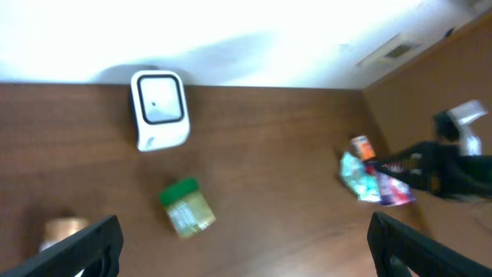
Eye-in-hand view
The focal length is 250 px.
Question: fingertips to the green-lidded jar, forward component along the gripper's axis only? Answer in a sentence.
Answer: The green-lidded jar is 8.9 inches ahead.

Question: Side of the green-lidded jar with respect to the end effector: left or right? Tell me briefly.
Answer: Hmm, left.

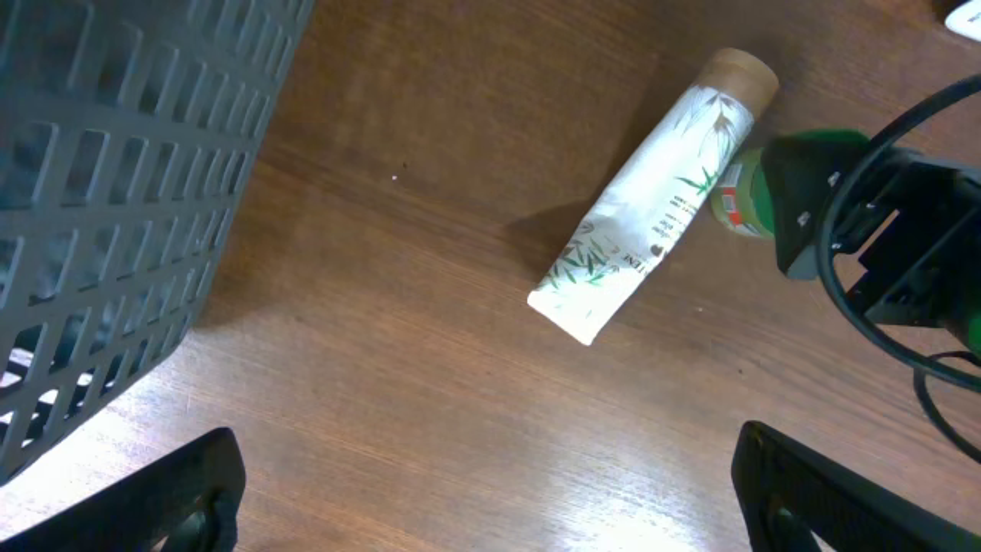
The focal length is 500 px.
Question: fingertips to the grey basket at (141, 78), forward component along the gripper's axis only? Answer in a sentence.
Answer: The grey basket is 4.7 inches ahead.

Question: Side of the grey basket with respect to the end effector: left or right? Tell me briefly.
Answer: Hmm, left.

